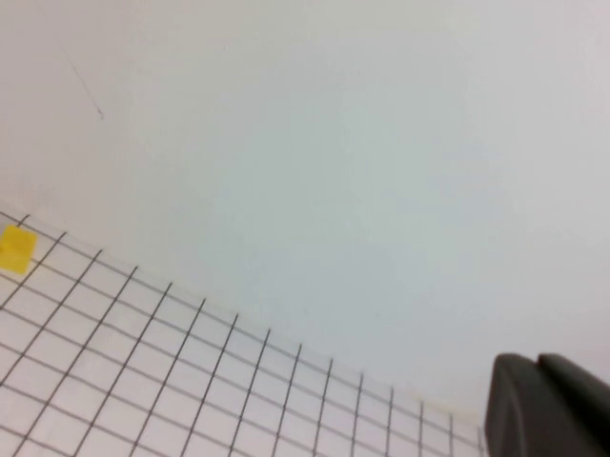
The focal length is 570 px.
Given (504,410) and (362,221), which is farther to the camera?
(362,221)

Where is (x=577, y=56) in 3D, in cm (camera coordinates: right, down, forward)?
(22.2, -14.2, 46.1)

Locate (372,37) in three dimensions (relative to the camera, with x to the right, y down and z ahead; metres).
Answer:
(0.062, -0.163, 0.476)

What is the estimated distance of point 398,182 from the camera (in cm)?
56.4

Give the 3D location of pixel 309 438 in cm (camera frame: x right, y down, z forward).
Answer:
(1.4, 23.6, 67.1)

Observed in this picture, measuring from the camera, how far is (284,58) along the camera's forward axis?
0.50 metres

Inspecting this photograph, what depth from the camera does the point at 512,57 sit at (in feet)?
1.54

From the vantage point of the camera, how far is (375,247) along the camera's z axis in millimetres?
624

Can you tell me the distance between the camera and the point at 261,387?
2.244 ft

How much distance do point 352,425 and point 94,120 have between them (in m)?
0.46

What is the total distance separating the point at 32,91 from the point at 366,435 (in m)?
0.54

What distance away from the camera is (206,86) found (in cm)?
53.2

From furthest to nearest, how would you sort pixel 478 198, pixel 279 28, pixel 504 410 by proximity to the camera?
pixel 478 198 > pixel 279 28 > pixel 504 410

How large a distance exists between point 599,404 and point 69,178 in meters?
0.63

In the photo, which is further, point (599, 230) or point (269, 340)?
point (269, 340)

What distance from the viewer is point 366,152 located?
548 mm

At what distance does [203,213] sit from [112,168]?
0.348 ft

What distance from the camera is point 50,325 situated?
0.61m

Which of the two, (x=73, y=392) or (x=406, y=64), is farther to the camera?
(x=73, y=392)

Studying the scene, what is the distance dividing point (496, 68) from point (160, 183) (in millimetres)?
351

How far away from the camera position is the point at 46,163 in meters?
0.63

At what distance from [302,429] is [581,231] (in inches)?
14.63

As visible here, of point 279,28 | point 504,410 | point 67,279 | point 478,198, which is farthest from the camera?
point 67,279
